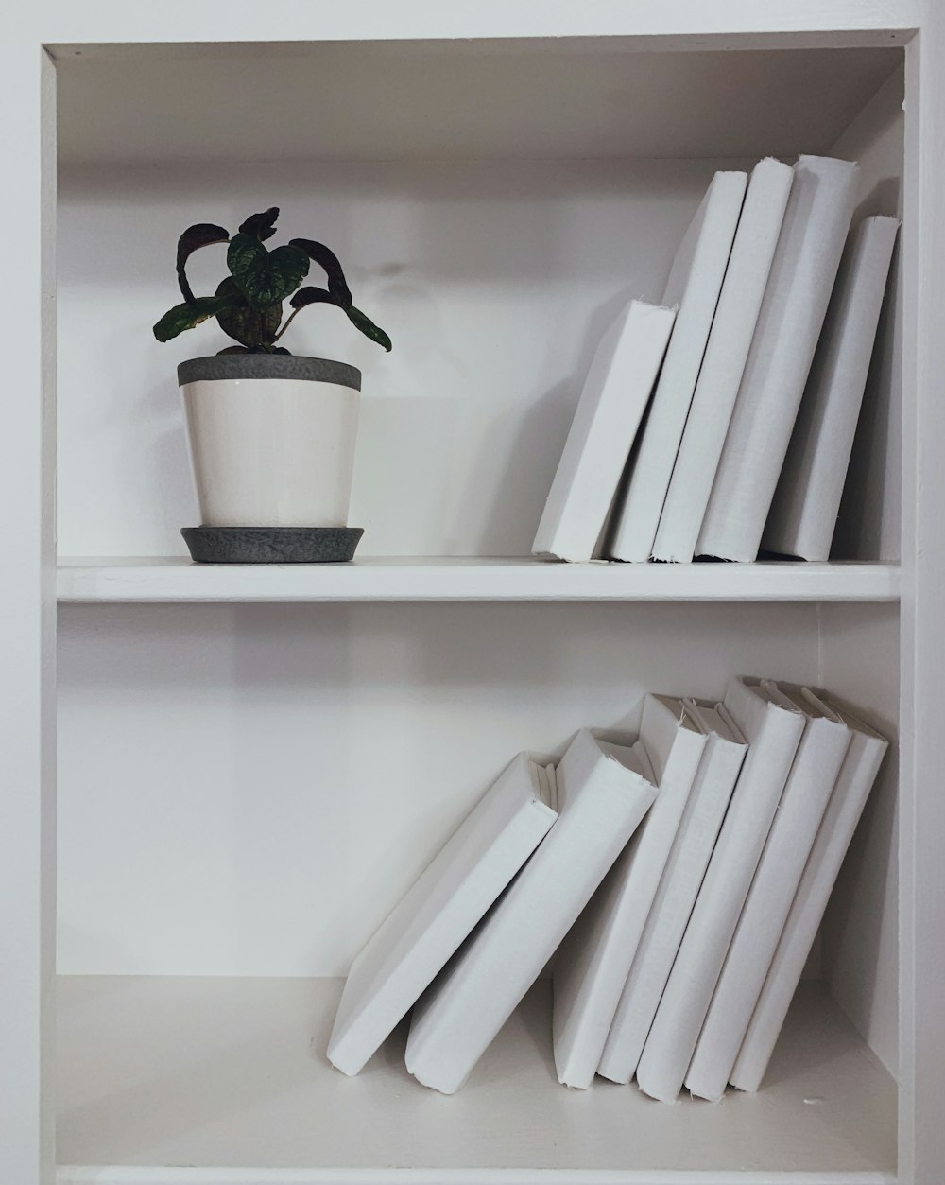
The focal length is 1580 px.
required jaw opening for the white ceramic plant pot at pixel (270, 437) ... 0.113 m
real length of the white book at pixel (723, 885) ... 0.230 m
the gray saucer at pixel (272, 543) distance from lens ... 0.881 m
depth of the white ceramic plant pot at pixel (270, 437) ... 0.891 m
